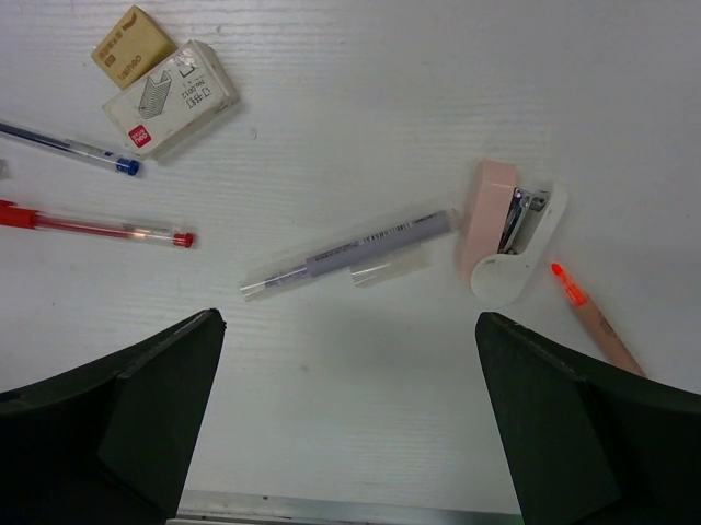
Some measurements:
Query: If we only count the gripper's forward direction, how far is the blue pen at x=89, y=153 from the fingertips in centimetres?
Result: about 9.9 centimetres
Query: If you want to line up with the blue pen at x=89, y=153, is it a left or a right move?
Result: left
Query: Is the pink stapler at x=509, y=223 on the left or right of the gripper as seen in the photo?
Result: right
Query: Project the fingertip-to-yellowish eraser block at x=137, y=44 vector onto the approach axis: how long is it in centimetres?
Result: about 12.0 centimetres
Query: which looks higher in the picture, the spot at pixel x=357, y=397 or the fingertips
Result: the fingertips
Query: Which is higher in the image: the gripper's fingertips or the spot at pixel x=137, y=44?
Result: the spot at pixel x=137, y=44
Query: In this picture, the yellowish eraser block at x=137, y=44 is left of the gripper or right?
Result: left
